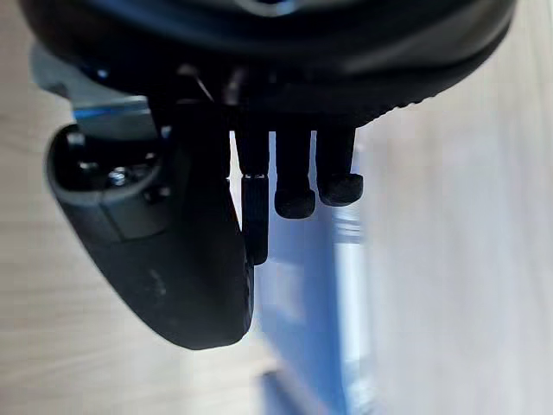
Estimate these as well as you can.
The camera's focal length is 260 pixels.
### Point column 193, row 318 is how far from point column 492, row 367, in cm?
15.1 cm

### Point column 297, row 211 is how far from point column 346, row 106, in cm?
7.4 cm

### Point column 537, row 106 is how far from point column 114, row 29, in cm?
14.8 cm

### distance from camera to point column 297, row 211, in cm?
13.1 cm

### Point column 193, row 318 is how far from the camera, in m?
0.074 m

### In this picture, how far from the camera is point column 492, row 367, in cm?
12.9 cm

